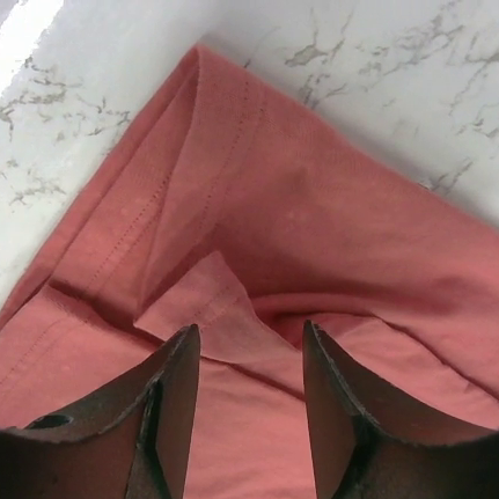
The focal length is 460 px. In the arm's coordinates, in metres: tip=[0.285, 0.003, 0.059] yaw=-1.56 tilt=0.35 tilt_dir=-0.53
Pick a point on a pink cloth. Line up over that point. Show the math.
Pink cloth: at (232, 217)
Where the gripper would land: (238, 299)
Offset right in the picture ≈ 0.002 m
Offset up in the picture ≈ 0.022 m
Picture right, in the arm's axes = (cos(yaw), sin(yaw)) = (cos(-1.56), sin(-1.56)) = (0.011, -1.000)
Picture up, in the arm's axes = (-sin(yaw), cos(yaw)) = (1.000, 0.011)
Move = offset right · picture right + offset up · picture up = 0.002 · (0.011, -1.000) + 0.022 · (1.000, 0.011) = (0.022, -0.002) m
New position = tip + move = (0.285, 0.003) + (0.022, -0.002) = (0.307, 0.001) m
Distance to move = √(0.022² + (-0.002)²) = 0.022 m
Lined up before moving (within 0.02 m)? 0.022 ≥ 0.02, so no
